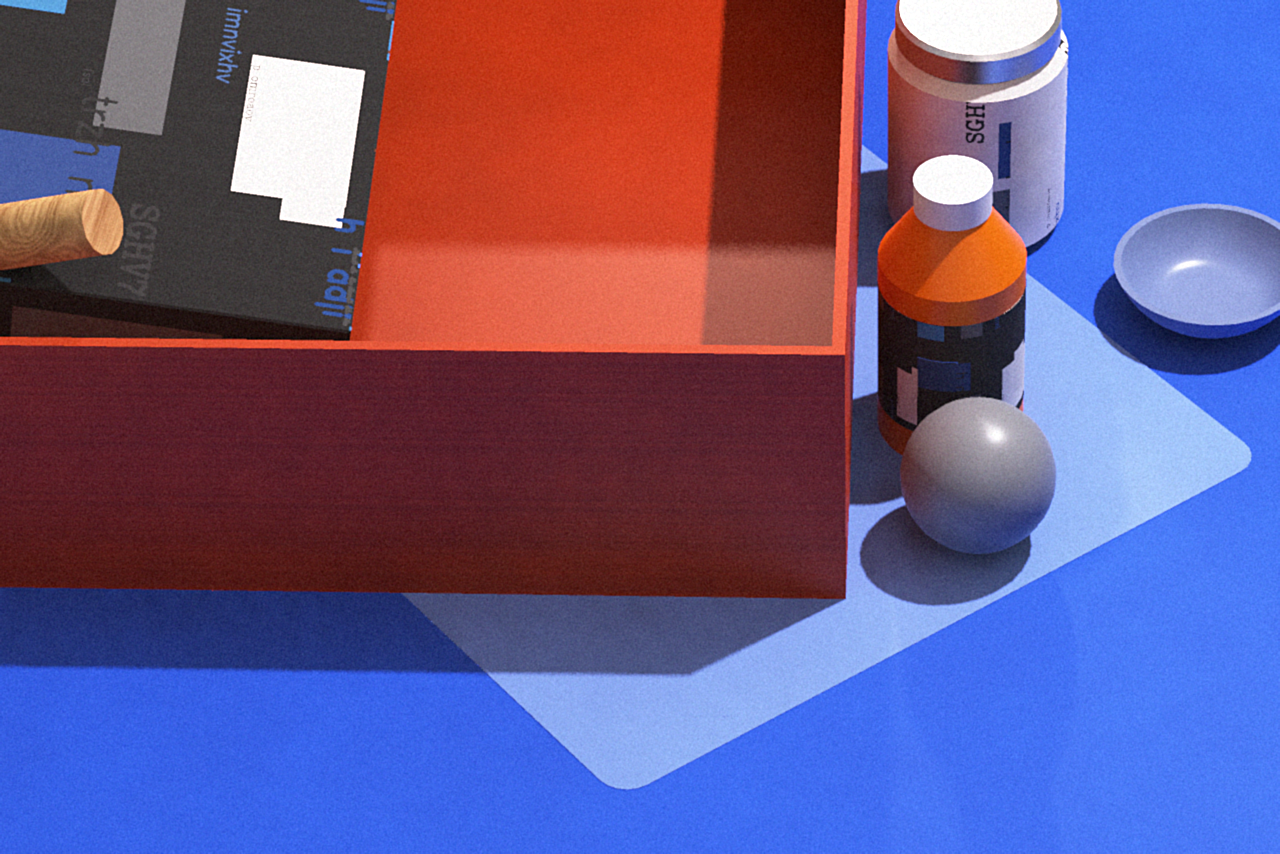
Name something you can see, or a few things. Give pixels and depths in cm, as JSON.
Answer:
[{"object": "bowl", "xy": [1203, 269], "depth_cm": 223.2}, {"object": "bottle", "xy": [948, 300], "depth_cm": 209.5}]

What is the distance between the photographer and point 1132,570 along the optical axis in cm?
210.1

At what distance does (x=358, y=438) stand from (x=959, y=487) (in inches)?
8.89

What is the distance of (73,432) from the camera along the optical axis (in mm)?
2058

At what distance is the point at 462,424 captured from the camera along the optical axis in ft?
6.712

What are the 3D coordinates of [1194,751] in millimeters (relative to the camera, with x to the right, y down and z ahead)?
(203, 119, 2024)

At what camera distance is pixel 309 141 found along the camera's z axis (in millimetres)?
2147

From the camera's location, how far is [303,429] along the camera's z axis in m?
2.052

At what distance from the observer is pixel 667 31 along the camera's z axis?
236.7 cm

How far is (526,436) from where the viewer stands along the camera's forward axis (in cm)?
204.8

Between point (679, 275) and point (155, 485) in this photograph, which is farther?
point (679, 275)

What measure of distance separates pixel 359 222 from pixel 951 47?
0.249 metres

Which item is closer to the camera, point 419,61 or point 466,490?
point 466,490

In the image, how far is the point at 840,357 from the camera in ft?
6.613

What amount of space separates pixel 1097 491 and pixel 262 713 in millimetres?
337

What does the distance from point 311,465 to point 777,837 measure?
0.748 ft

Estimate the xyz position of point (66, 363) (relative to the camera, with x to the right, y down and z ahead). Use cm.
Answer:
(-21.1, -2.3, 203.7)
